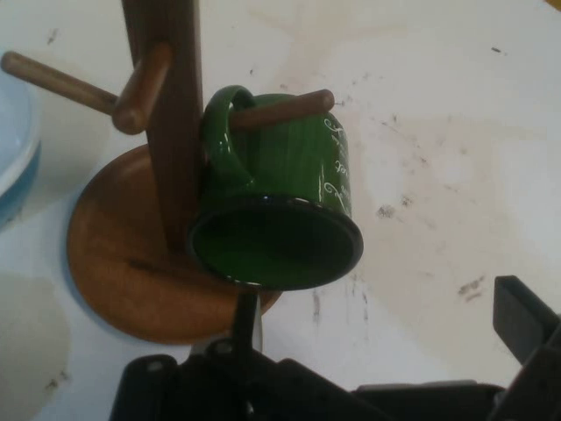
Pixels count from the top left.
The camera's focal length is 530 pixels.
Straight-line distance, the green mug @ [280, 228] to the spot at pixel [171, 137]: 9.8 centimetres.
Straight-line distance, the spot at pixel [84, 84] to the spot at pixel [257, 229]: 12.6 centimetres.
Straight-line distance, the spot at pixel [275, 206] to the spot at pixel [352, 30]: 28.6 centimetres.
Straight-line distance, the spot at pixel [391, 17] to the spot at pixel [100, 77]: 26.0 centimetres.
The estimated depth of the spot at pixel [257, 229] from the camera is 31.0 centimetres.
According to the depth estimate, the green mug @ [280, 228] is 31.0 centimetres from the camera.
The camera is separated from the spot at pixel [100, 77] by 41.9 centimetres.
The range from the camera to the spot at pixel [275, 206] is 24.2 centimetres.
